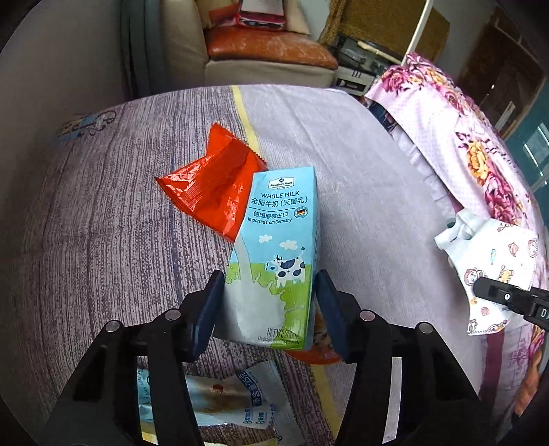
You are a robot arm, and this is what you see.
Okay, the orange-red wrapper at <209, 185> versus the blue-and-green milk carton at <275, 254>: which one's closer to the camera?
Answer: Should be the blue-and-green milk carton.
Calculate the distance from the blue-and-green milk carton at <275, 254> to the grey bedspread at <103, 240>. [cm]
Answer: Looks like 15.1 cm.
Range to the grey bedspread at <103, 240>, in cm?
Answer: Somewhere near 14.2 cm.
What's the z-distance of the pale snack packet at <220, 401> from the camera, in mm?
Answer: It's roughly 91 mm from the lens.
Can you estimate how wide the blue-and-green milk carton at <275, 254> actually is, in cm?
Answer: The blue-and-green milk carton at <275, 254>: about 4.7 cm.
